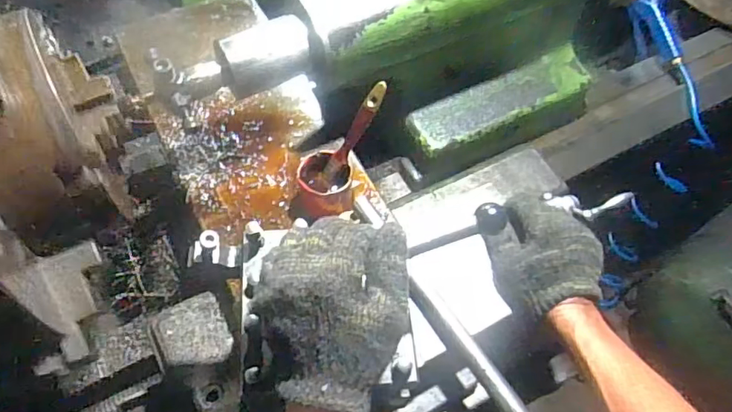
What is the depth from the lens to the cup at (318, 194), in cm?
65.9
